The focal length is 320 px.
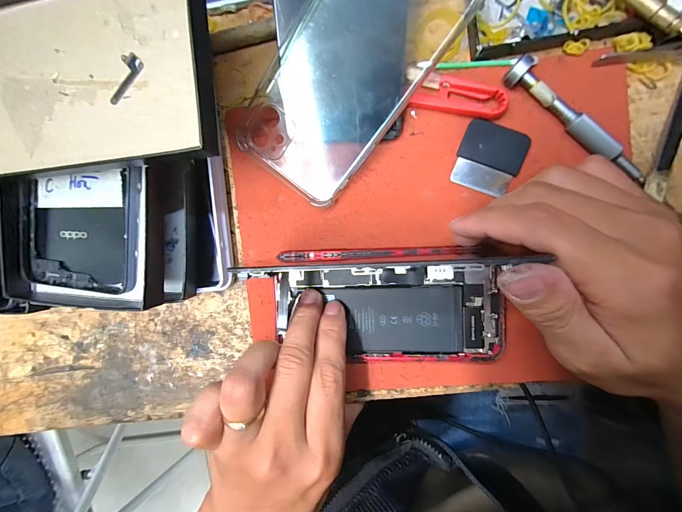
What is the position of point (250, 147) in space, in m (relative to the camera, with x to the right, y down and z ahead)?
(-0.060, -0.072, 0.213)

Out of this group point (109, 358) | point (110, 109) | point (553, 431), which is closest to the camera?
point (110, 109)

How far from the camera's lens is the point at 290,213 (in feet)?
0.726

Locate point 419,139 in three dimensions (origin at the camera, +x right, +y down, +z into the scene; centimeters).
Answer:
(5.1, -7.6, 20.9)

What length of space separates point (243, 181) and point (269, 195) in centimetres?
2.2

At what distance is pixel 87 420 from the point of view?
24.7 centimetres

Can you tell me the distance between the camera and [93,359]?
24.5 cm

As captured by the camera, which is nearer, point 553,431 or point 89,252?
point 89,252

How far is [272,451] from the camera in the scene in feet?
0.536

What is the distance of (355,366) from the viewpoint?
0.722 feet

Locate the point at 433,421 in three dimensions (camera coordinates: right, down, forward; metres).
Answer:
(0.110, 0.196, 0.378)

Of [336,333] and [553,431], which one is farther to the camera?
[553,431]

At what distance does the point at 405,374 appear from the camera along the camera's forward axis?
0.218 meters

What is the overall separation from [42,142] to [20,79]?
0.037 metres

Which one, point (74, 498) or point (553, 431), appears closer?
point (553, 431)

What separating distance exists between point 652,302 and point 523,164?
0.110 m

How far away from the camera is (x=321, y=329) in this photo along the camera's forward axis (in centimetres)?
19.5

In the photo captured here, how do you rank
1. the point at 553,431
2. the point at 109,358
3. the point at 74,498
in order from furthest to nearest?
the point at 74,498
the point at 553,431
the point at 109,358

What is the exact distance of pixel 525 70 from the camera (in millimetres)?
186

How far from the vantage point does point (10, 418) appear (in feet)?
0.829

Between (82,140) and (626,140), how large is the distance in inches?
12.49

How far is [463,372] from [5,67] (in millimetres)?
331

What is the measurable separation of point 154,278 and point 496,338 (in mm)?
213
